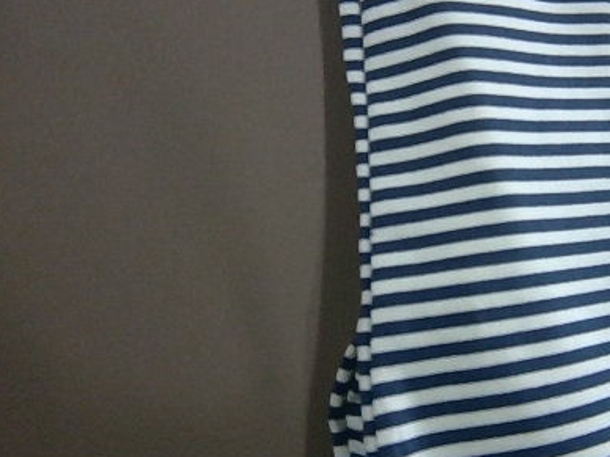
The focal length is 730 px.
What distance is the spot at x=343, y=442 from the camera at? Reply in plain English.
The distance between the lens and the spot at x=343, y=442 is 7.1 inches.
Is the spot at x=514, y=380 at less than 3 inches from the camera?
no
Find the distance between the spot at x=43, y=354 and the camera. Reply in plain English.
The photo places the spot at x=43, y=354 at a depth of 7.0 inches.
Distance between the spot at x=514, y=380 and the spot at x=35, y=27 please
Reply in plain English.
Taking depth into account, the spot at x=514, y=380 and the spot at x=35, y=27 are 5.8 inches apart.
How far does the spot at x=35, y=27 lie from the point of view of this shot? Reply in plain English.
The spot at x=35, y=27 has a depth from the camera of 7.5 inches.
